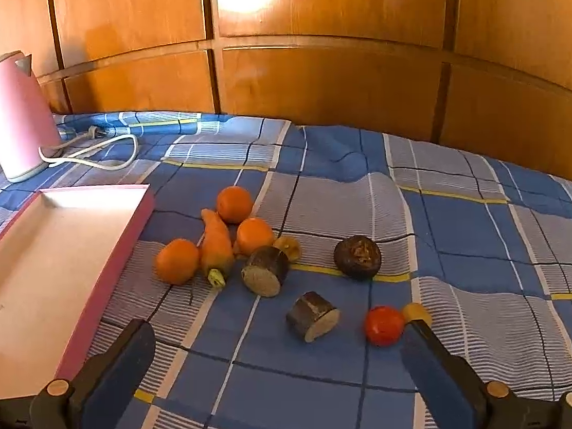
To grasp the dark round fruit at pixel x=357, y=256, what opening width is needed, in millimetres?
43
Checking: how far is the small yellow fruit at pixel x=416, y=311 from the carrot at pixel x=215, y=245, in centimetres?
17.7
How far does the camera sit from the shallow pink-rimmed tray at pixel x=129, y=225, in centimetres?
29.3
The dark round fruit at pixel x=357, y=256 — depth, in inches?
10.6
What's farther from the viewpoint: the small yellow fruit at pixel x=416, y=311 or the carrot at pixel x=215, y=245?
carrot
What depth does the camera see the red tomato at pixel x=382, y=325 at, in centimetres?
21.3
